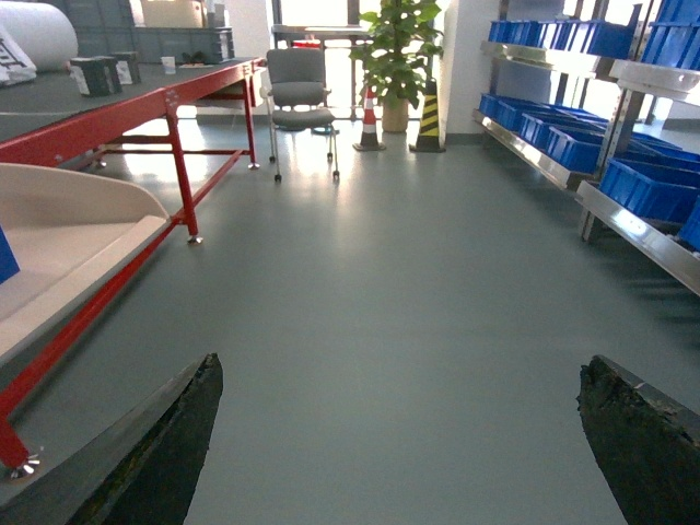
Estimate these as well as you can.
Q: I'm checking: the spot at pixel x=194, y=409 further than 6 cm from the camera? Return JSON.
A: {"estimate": true}
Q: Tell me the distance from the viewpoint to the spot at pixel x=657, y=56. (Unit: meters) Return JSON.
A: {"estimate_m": 1.742}
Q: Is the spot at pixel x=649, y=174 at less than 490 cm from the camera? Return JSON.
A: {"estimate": true}
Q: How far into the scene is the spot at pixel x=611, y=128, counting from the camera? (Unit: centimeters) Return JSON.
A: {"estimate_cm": 217.5}
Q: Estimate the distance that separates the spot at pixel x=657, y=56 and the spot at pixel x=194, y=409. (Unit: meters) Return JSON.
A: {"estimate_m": 2.253}
